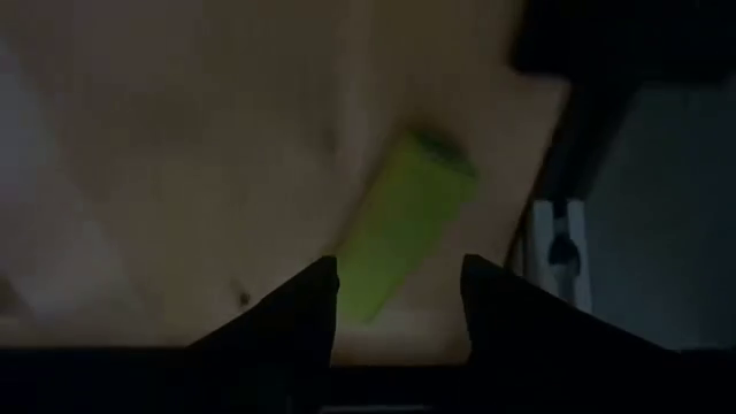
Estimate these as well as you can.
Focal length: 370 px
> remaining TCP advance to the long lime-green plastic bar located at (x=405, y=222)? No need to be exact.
2 centimetres
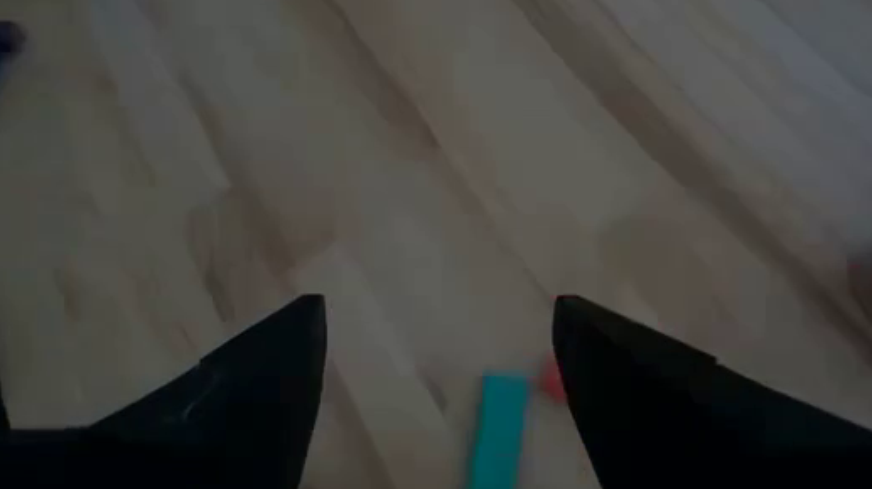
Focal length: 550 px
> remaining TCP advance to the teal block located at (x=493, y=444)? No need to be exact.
14 centimetres
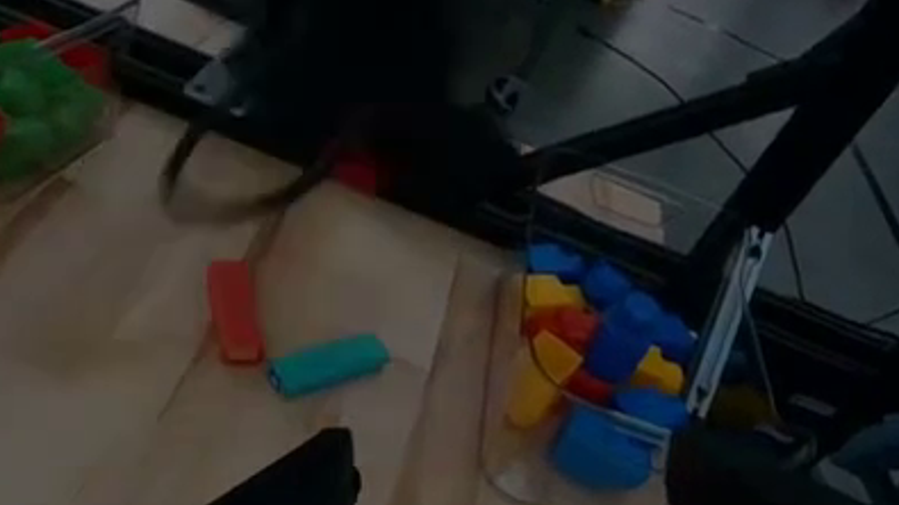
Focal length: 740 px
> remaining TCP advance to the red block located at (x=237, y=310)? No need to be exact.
34 centimetres
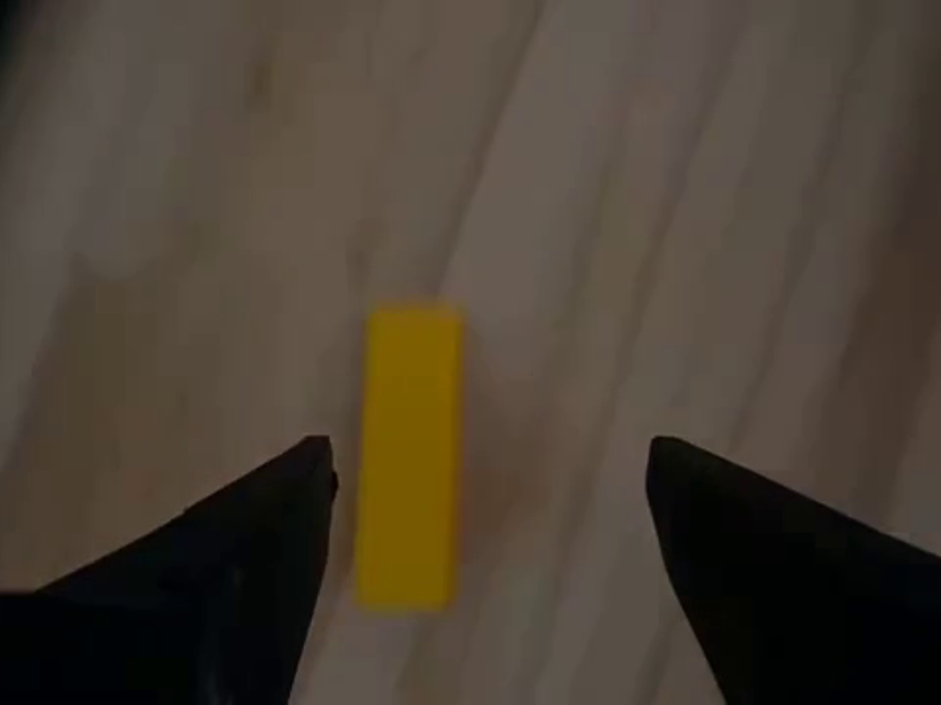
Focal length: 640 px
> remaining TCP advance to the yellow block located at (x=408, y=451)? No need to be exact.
4 centimetres
